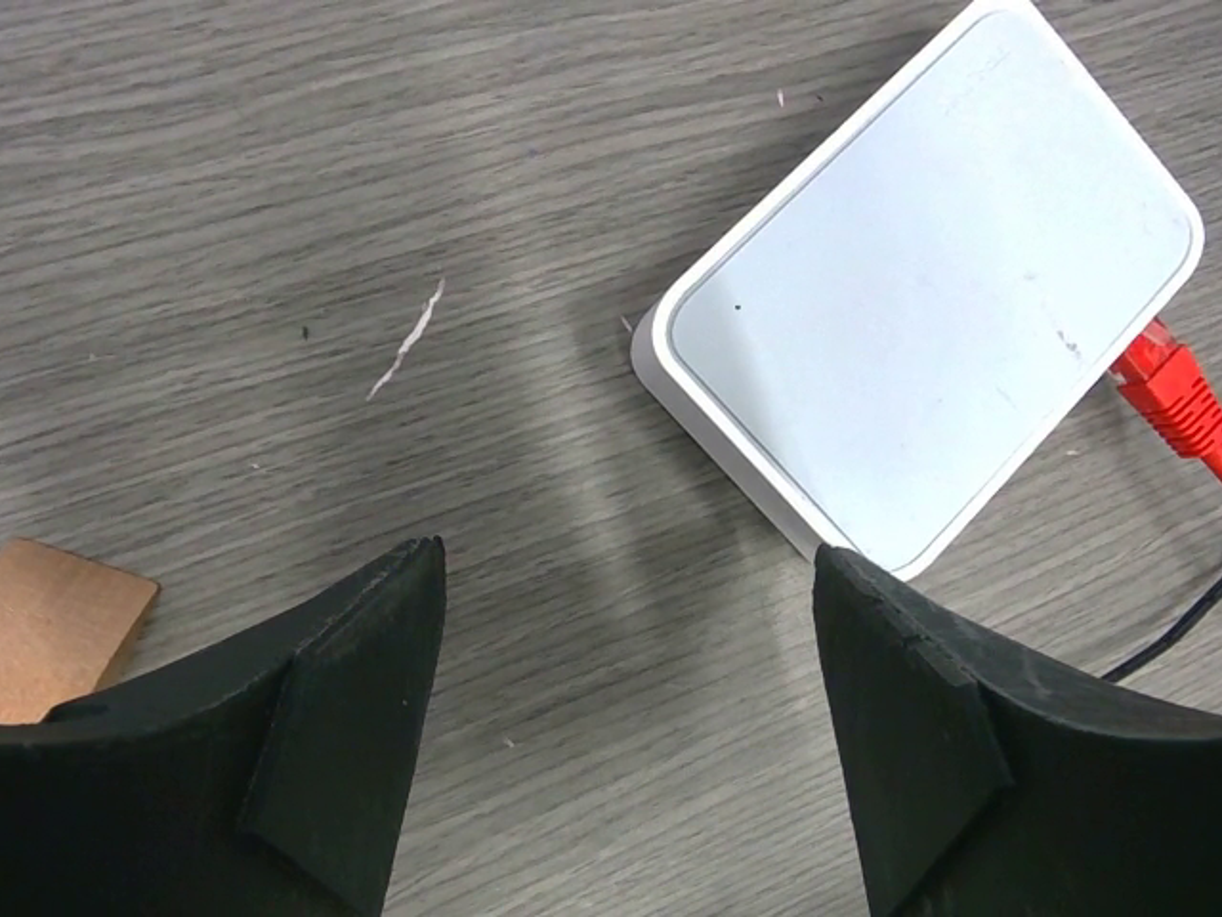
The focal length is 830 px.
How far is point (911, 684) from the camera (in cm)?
9.6
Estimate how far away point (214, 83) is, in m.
0.146
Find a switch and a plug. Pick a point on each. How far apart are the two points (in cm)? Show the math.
Switch: at (928, 287), depth ≈ 15.0 cm
Plug: at (1169, 392), depth ≈ 16.5 cm
Offset in the image plane ≈ 5.7 cm
Depth offset = 16.5 − 15.0 = 1.5 cm
Distance = √(offset in the image plane² + depth offset²) = √(5.7² + 1.5²) = 5.9 cm
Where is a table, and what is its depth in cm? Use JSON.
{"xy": [214, 230], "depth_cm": 14.6}
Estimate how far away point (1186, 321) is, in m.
0.196
